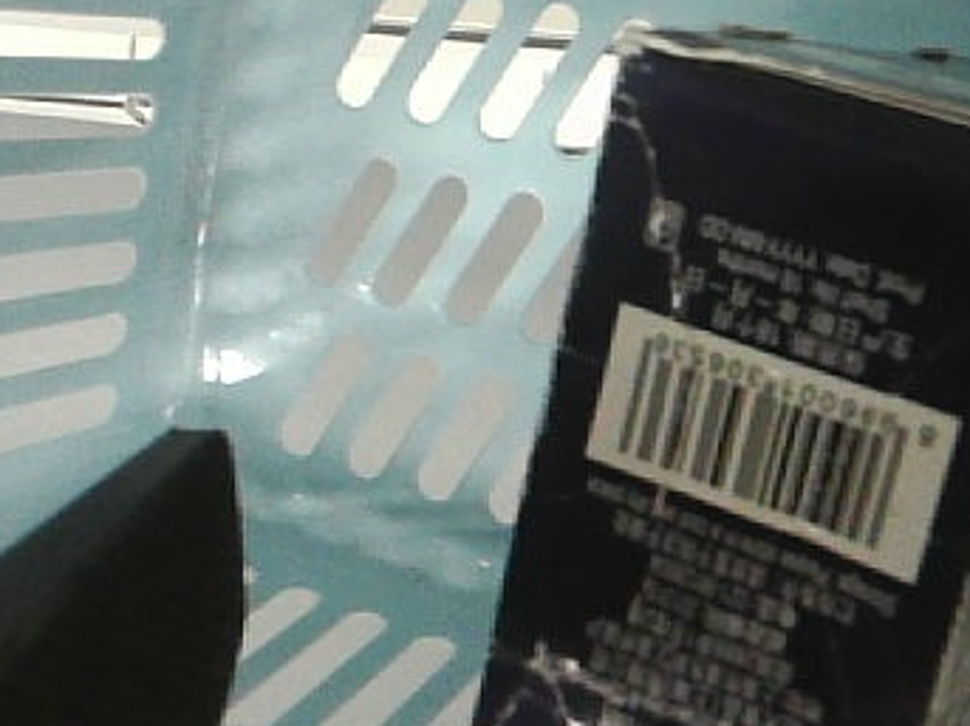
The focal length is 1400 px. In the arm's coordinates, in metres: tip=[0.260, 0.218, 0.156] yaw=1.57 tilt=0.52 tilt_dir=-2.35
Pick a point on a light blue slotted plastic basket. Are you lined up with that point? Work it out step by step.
Light blue slotted plastic basket: pixel (199, 7)
Spot straight below the gripper: (705, 501)
Gap right in the picture ≈ -0.169 m
Gap up in the picture ≈ 0.064 m
Picture right, in the arm's axes = (cos(yaw), sin(yaw)) = (cos(1.57), sin(1.57)) = (0.001, 1.000)
Picture up, in the arm's axes = (-sin(yaw), cos(yaw)) = (-1.000, 0.001)
Move = gap right · picture right + gap up · picture up = -0.169 · (0.001, 1.000) + 0.064 · (-1.000, 0.001) = (-0.064, -0.169) m
Goal = tip + move = (0.260, 0.218) + (-0.064, -0.169) = (0.196, 0.049) m
Distance to move = √((-0.064)² + (-0.169)²) = 0.181 m
Lined up (within 0.02 m)? 0.181 ≥ 0.02, so no
